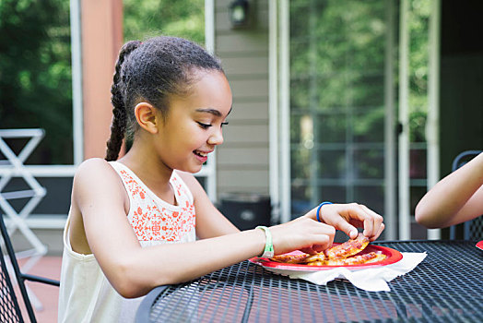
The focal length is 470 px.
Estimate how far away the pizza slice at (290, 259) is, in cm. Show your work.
Opposite edges: (271, 258), (309, 258)
Real span ~ 8.3 cm
Span in the image = 309 - 271 = 38 px
Distance = focal length * real span / span in the image = 470 * 8.3 / 38 = 102.7 cm
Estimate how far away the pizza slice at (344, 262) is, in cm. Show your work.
Opposite edges: (308, 265), (382, 253)
Real span ~ 16.3 cm
Span in the image = sqrt((382 - 308)**2 + (265 - 253)**2) = 75 px
Distance = focal length * real span / span in the image = 470 * 16.3 / 75 = 102.1 cm
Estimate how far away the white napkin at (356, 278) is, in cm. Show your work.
Opposite edges: (289, 277), (427, 254)
Real span ~ 27.2 cm
Span in the image = sqrt((427 - 289)**2 + (277 - 254)**2) = 140 px
Distance = focal length * real span / span in the image = 470 * 27.2 / 140 = 91.3 cm
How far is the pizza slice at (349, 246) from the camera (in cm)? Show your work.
Opposite edges: (327, 259), (369, 239)
Real span ~ 10.7 cm
Span in the image = sqrt((369 - 327)**2 + (259 - 239)**2) = 47 px
Distance = focal length * real span / span in the image = 470 * 10.7 / 47 = 107.0 cm
